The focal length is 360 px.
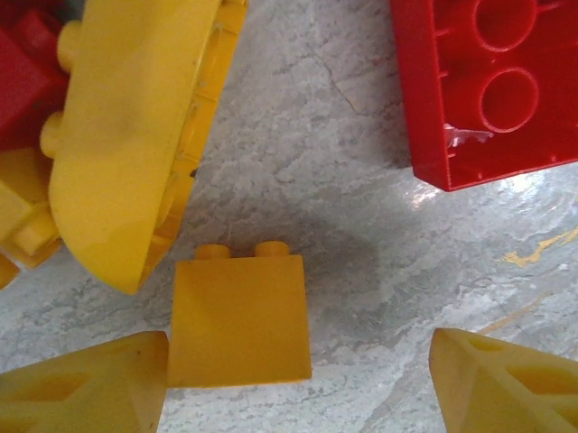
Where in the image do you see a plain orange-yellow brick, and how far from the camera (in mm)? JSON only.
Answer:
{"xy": [239, 319], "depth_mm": 82}

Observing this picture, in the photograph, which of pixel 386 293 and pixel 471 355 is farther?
pixel 386 293

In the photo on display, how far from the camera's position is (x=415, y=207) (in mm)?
100

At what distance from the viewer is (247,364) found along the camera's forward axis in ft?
0.254

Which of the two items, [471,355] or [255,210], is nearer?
[471,355]

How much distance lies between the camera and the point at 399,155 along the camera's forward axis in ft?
0.314

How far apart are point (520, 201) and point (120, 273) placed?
0.105 m

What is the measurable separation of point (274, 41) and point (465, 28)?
4.2cm

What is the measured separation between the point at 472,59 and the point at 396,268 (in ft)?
0.191

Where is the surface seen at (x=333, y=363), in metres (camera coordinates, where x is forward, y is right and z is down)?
(0.114, 0.013, 0.047)

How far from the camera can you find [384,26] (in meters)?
0.086

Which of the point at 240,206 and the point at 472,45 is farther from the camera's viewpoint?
the point at 240,206

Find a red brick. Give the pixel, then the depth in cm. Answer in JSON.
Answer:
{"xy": [492, 90], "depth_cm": 7.5}

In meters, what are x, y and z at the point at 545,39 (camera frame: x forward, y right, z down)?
(0.074, 0.053, -0.038)

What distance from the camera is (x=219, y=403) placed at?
0.116 meters

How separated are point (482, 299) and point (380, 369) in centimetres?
3.9

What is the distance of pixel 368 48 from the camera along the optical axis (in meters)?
0.087

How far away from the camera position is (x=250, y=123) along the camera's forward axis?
9.1cm

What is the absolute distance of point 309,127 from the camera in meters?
0.092
